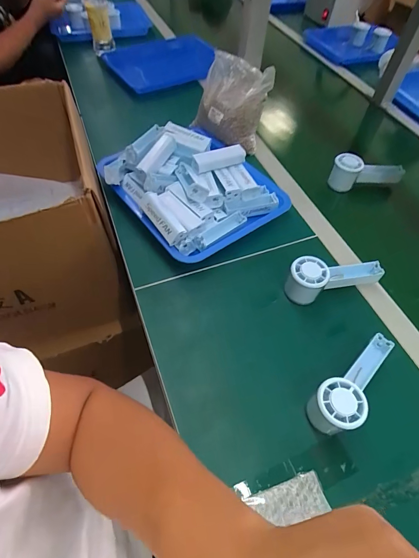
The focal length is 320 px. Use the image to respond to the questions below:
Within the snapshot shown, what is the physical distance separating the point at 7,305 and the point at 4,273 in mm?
111

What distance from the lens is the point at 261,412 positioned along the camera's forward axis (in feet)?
1.40

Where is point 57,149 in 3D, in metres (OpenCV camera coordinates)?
(-0.400, -0.342, 0.848)

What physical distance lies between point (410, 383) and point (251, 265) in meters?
0.28

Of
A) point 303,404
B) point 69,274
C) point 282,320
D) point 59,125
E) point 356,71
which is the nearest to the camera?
point 303,404

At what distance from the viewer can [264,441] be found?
0.41 metres

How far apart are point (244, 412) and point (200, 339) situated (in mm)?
117

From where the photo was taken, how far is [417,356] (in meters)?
0.45

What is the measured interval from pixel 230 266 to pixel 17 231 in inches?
13.26

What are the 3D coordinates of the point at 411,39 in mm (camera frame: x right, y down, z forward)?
(487, -580, 777)

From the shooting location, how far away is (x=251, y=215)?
600 mm

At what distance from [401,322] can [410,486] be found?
209mm

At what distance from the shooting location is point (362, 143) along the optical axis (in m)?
1.04

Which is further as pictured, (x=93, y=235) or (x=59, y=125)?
(x=59, y=125)

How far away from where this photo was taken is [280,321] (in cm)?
50.2

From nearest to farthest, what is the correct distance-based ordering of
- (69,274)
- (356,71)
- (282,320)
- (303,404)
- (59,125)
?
(303,404), (282,320), (69,274), (59,125), (356,71)

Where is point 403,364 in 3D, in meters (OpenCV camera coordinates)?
(0.263, 0.117, 0.436)

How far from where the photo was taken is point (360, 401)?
1.236 feet

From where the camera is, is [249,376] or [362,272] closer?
[249,376]

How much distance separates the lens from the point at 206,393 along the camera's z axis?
0.44 meters

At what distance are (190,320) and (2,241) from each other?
1.008ft

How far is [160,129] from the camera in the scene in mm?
633

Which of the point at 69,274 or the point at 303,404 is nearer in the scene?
the point at 303,404
